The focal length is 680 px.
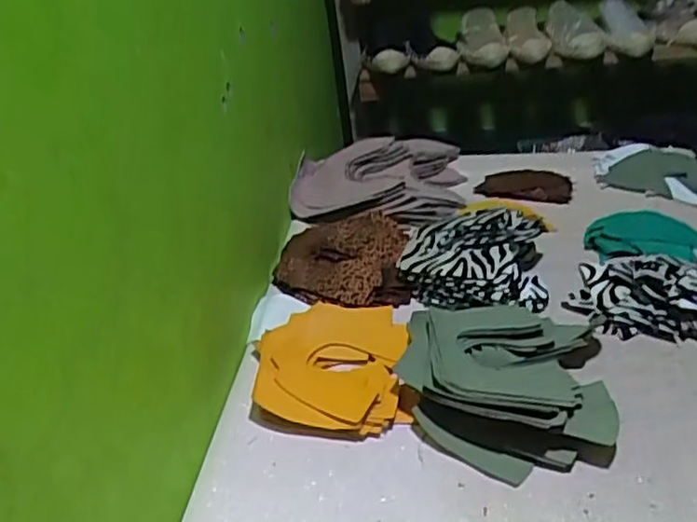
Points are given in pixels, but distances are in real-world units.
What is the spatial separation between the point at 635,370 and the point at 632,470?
130mm

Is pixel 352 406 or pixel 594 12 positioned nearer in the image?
pixel 352 406

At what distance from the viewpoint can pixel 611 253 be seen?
0.861 m

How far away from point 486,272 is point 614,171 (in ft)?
1.194

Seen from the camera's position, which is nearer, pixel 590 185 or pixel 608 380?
pixel 608 380

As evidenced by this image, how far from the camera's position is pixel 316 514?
1.957 feet

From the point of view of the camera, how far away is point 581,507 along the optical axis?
579 millimetres

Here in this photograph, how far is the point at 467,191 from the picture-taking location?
101.6 cm

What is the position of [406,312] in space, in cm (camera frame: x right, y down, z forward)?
(6.8, 6.0, 79.1)

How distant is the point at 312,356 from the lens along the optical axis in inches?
29.18

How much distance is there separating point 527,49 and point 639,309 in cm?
54.1

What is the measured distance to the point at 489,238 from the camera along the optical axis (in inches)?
33.34

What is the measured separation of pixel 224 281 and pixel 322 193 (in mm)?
256

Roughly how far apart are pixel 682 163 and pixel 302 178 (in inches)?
21.97

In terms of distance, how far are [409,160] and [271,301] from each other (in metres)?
0.336

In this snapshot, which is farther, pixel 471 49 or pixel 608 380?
pixel 471 49

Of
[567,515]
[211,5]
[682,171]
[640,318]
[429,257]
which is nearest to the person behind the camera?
[567,515]

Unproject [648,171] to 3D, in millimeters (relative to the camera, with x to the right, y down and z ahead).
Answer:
(442, -131, 1001)

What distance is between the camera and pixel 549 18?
3.692ft

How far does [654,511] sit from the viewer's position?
57.0 cm

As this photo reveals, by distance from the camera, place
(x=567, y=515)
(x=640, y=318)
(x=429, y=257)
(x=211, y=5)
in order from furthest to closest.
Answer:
(x=429, y=257) → (x=640, y=318) → (x=211, y=5) → (x=567, y=515)

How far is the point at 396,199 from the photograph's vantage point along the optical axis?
944 mm

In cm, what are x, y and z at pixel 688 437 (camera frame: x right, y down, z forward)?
(31.4, 16.3, 62.8)
